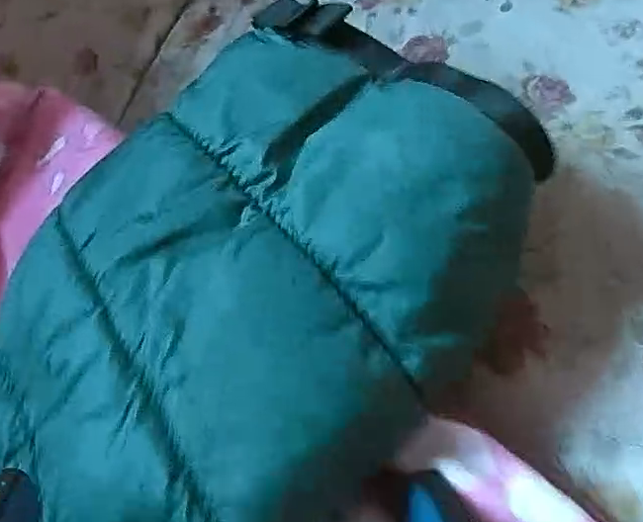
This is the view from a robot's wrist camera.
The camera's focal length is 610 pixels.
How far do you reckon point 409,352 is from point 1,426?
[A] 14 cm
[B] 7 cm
A
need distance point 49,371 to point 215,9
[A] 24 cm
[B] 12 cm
A
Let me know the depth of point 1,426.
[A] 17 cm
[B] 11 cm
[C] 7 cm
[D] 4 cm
A
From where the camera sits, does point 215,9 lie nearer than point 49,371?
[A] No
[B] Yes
A
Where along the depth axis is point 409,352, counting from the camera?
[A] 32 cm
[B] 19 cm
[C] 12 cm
C
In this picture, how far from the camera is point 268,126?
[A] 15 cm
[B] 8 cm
A
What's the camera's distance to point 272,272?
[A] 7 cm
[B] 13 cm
B
